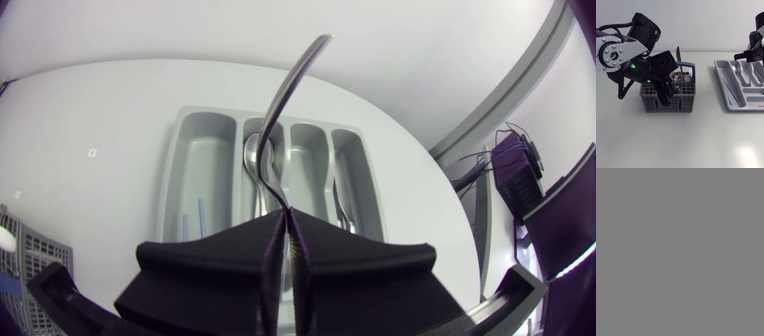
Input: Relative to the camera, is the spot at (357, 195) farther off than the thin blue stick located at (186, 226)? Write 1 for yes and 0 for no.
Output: 1
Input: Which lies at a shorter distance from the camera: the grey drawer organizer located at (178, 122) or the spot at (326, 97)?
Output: The grey drawer organizer located at (178, 122), it seems.
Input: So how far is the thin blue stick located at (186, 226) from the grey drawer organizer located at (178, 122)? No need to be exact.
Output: Roughly 14cm.
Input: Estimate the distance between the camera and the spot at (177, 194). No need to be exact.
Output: Estimated at 24cm.
